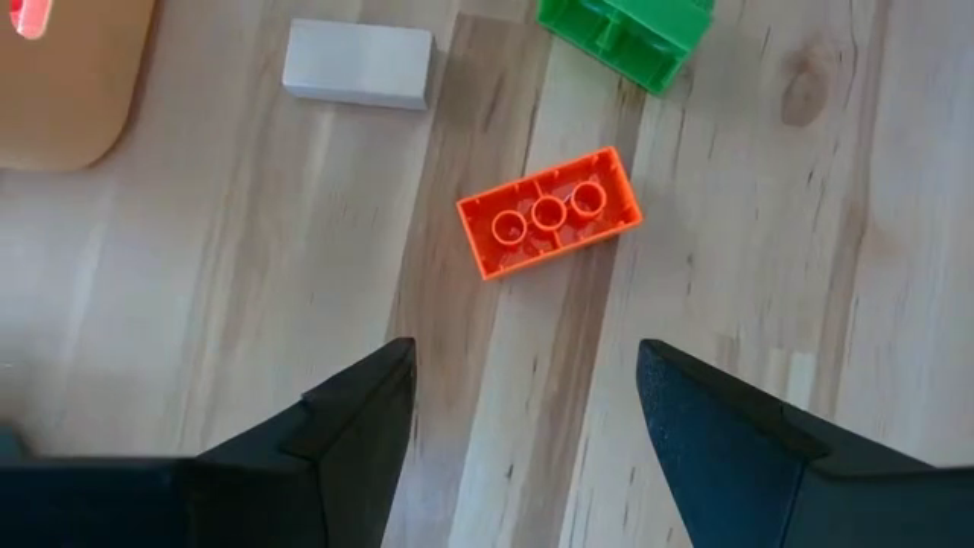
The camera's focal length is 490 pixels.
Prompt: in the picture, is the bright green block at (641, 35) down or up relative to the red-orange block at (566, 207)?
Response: Up.

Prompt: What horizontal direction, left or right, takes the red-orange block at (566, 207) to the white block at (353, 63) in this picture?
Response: Left.

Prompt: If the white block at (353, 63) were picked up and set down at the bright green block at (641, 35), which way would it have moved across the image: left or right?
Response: Right.

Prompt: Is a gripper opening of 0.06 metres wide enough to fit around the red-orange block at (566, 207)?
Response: Yes.

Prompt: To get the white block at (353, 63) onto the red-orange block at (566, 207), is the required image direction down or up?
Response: Down.

